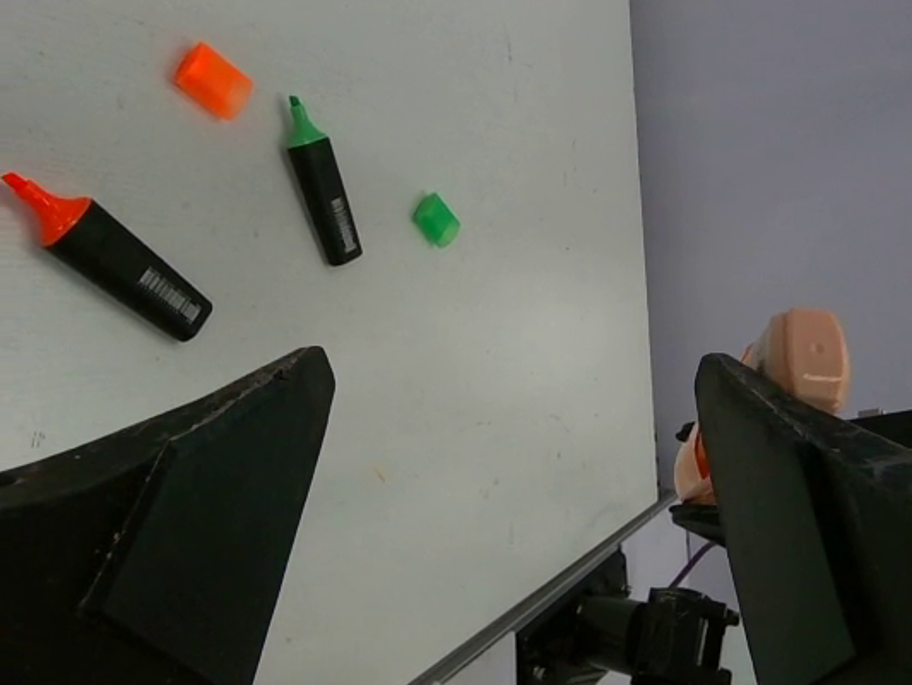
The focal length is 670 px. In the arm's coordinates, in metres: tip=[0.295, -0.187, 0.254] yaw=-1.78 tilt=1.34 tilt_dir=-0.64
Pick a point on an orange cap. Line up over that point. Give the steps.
Orange cap: pixel (207, 77)
Where the gripper would land: (17, 390)
Error right in the image ≈ 0.052 m
Error up in the image ≈ 0.155 m
Image right, in the arm's axes = (cos(yaw), sin(yaw)) = (cos(-1.78), sin(-1.78)) = (-0.208, -0.978)
Image up, in the arm's axes = (-sin(yaw), cos(yaw)) = (0.978, -0.208)
Move = error right × image right + error up × image up = 0.052 × (-0.208, -0.978) + 0.155 × (0.978, -0.208) = (0.141, -0.083) m
New position = tip + move = (0.295, -0.187) + (0.141, -0.083) = (0.436, -0.270) m
Length of the move = √(0.141² + (-0.083)²) = 0.164 m
Lined up to begin with (within 0.02 m)? 0.164 ≥ 0.02, so no
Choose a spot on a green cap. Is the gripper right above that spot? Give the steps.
Green cap: pixel (435, 220)
Where the gripper would land: (17, 390)
Error right in the image ≈ 0.229 m
Error up in the image ≈ 0.129 m
Image right, in the arm's axes = (cos(yaw), sin(yaw)) = (cos(-1.78), sin(-1.78)) = (-0.208, -0.978)
Image up, in the arm's axes = (-sin(yaw), cos(yaw)) = (0.978, -0.208)
Move = error right × image right + error up × image up = 0.229 × (-0.208, -0.978) + 0.129 × (0.978, -0.208) = (0.079, -0.251) m
New position = tip + move = (0.295, -0.187) + (0.079, -0.251) = (0.374, -0.438) m
Length of the move = √(0.079² + (-0.251)²) = 0.263 m
Lined up (within 0.02 m)? 0.263 ≥ 0.02, so no
